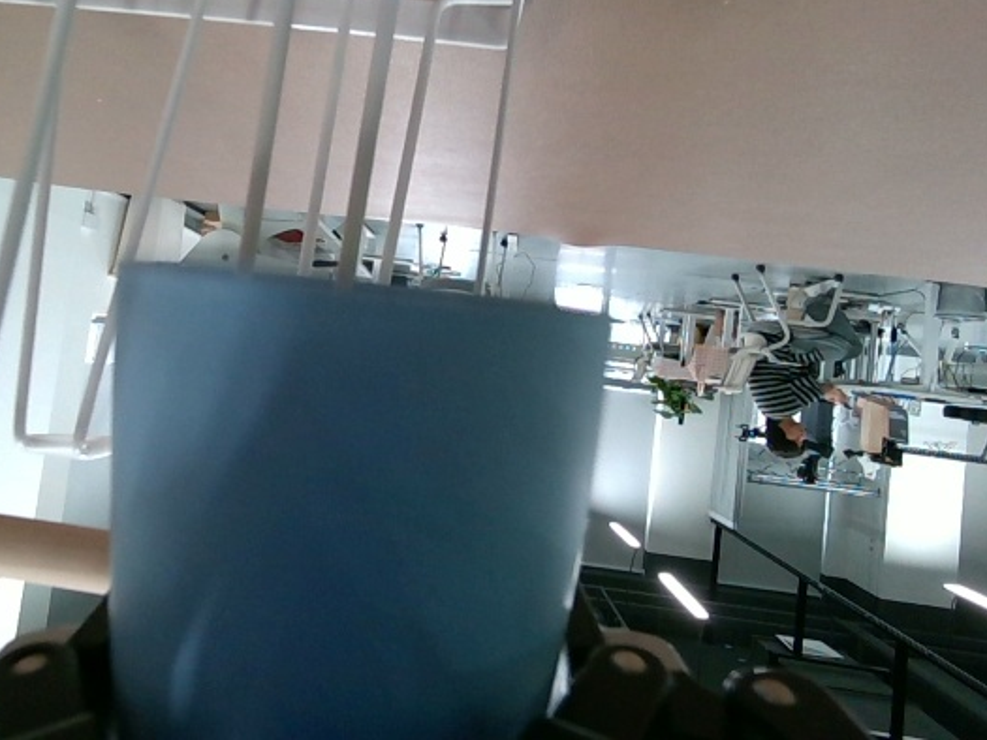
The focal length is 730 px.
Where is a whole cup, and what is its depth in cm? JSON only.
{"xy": [352, 468], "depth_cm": 8.5}
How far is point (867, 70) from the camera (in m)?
0.245
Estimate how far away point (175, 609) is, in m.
0.092
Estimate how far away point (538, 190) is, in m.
0.460
